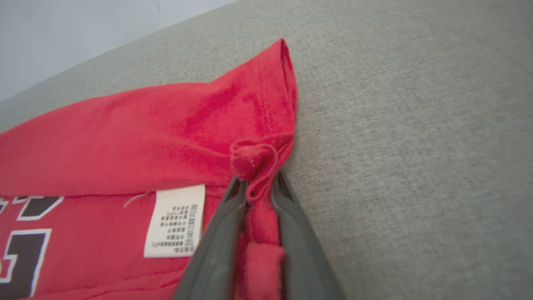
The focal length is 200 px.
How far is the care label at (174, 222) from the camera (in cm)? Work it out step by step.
Real size ≈ 3.2 cm
Opposite edges: (171, 256), (178, 188)
Size in the image = sqrt((178 - 171)^2 + (256 - 188)^2) = 68 px
Distance from the camera = focal length * real size / size in the image = 200 * 3.2 / 68 = 9.4 cm
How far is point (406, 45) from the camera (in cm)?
12.4
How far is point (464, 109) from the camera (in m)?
0.093
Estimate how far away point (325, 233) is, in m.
0.082
